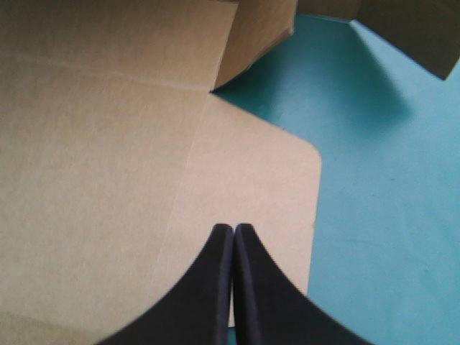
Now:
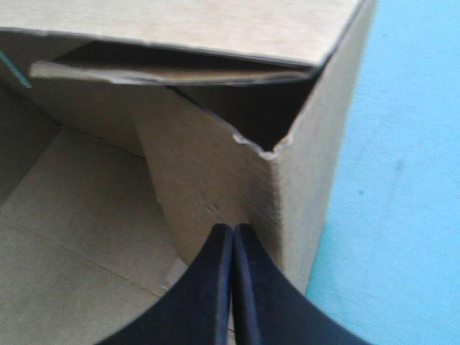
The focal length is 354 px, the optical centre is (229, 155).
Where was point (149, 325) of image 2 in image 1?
on the gripper
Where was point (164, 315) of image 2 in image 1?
on the gripper
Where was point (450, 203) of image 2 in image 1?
out of view
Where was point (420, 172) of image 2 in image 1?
out of view
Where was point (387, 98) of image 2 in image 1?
out of view
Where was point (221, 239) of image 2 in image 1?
on the gripper
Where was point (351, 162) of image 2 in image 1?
out of view
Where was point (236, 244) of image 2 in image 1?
on the gripper
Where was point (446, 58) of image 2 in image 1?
out of view
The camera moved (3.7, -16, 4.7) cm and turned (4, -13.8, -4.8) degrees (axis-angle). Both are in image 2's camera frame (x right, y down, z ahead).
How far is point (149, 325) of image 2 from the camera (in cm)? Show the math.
Same point in image 1: it moves with the camera, so can't triangulate
Depth by eye ≈ 6.4 cm
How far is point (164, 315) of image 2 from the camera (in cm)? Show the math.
Same point in image 1: it moves with the camera, so can't triangulate
Depth by eye ≈ 6.8 cm
